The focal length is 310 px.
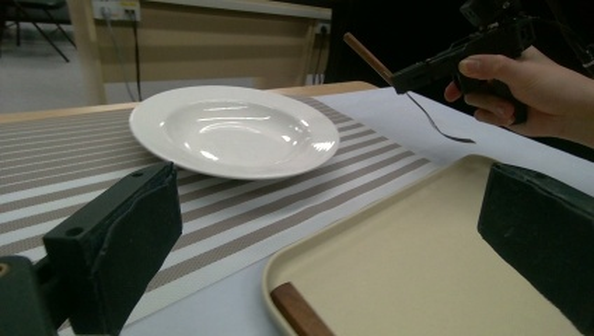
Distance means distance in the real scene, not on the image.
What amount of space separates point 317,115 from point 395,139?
14.2 centimetres

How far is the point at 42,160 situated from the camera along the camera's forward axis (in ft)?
0.881

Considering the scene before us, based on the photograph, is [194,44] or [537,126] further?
[194,44]

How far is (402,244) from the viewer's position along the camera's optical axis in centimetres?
25.1

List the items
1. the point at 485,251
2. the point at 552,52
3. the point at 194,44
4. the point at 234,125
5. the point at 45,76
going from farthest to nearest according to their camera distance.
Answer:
the point at 45,76 > the point at 194,44 > the point at 552,52 > the point at 234,125 > the point at 485,251

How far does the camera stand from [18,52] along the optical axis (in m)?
2.461

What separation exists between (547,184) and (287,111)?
331 mm

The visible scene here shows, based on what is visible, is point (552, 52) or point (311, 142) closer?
point (311, 142)

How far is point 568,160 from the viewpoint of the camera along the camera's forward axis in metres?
0.485

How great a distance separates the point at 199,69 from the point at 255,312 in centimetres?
154.1

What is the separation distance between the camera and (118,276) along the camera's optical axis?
0.064 metres

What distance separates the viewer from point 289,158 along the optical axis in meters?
0.324

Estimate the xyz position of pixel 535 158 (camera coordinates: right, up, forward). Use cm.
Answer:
(37.4, 1.5, 47.1)

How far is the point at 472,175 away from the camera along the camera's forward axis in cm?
37.8

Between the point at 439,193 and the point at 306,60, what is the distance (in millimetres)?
1801

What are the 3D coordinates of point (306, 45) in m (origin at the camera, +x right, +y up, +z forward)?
(0.058, 0.783, 1.935)

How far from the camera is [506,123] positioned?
346mm

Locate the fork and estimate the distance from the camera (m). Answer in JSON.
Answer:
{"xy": [460, 139], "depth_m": 0.483}
